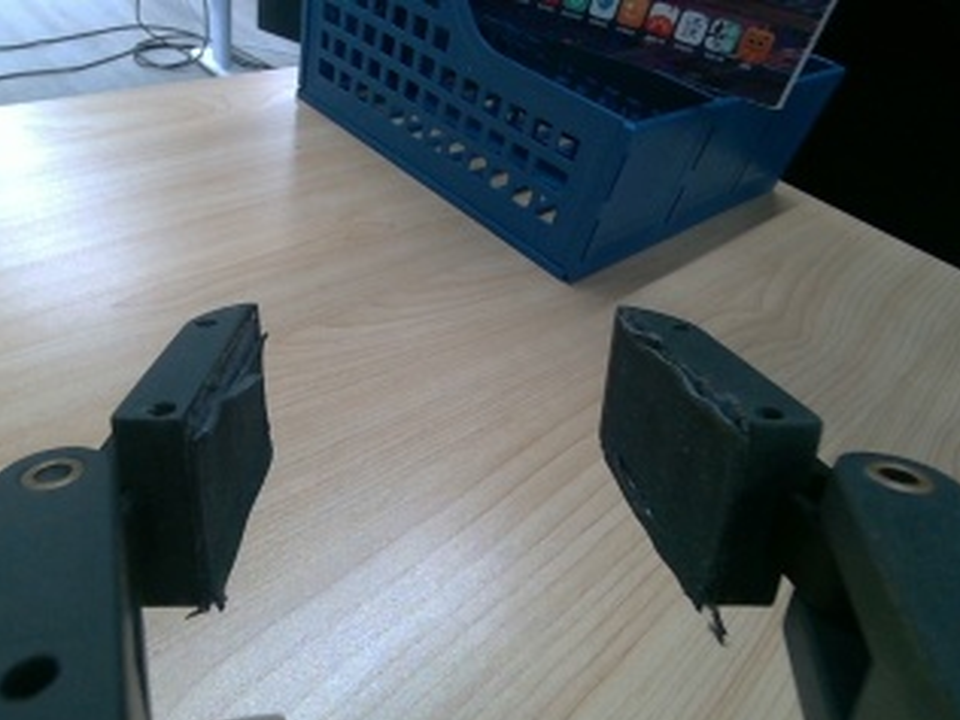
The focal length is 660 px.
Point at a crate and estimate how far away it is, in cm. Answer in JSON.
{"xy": [584, 180], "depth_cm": 32.3}
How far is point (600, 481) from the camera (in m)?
0.256
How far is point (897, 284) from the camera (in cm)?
41.1
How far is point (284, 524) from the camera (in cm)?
22.2
